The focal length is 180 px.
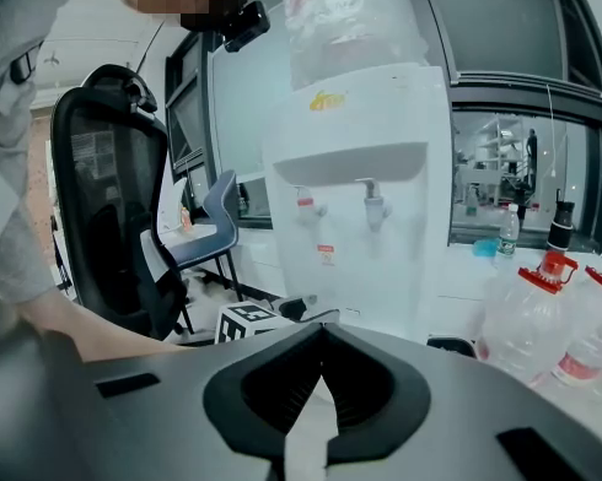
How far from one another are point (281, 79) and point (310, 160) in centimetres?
112.7

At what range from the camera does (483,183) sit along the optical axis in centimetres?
59.4

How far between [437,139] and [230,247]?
40.12 inches

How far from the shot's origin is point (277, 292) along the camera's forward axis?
3.514 ft

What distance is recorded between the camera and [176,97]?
160.1cm

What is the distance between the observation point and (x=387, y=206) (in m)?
0.246

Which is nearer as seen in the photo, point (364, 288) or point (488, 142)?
point (364, 288)

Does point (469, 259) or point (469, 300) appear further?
point (469, 259)

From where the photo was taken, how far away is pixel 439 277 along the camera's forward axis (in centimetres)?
20.7

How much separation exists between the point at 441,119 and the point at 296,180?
23.3 cm

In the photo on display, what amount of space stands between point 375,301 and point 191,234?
1640mm

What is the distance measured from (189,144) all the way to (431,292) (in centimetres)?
251.0

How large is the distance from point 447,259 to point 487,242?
219 millimetres

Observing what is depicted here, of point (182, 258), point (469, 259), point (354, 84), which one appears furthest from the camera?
point (182, 258)

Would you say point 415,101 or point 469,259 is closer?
point 415,101

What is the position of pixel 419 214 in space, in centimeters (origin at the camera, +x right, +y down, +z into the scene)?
(15.6, -3.5, 21.3)

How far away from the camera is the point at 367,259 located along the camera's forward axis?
0.293 metres

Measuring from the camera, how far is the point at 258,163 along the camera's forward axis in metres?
1.286

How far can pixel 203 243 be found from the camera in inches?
43.67

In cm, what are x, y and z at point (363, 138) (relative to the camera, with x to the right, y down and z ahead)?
(7.5, -12.9, 20.4)

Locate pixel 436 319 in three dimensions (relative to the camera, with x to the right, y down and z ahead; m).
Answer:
(0.496, 0.304, 0.549)

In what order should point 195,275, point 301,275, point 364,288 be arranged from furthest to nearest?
1. point 195,275
2. point 301,275
3. point 364,288

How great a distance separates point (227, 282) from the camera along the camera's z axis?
1436 millimetres
